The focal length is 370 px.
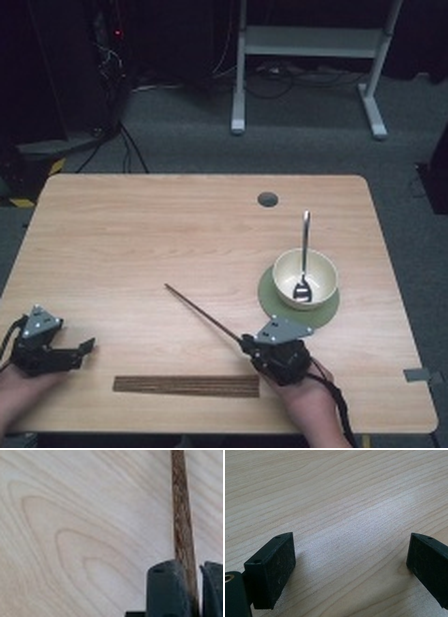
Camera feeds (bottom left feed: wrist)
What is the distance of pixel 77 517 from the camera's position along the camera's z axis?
18.2 cm

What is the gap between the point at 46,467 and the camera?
0.21 meters

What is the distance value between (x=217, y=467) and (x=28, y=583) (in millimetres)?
113

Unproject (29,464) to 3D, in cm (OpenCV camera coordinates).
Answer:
(-4.2, -3.6, 21.1)

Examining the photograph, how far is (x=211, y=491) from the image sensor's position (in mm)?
184

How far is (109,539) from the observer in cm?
17.1

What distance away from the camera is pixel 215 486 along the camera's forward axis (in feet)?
0.61

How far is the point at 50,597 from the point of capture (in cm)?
15.4

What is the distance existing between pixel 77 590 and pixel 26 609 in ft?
0.07

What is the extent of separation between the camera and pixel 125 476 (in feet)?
0.65

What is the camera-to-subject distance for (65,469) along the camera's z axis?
20.6 cm

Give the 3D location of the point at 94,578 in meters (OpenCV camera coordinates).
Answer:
(-0.007, 0.019, 0.157)

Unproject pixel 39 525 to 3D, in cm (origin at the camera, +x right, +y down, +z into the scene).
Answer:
(-3.3, -0.3, 18.0)

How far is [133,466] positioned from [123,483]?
1.4 cm

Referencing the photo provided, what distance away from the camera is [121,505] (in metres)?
0.18

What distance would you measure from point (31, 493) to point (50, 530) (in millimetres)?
28
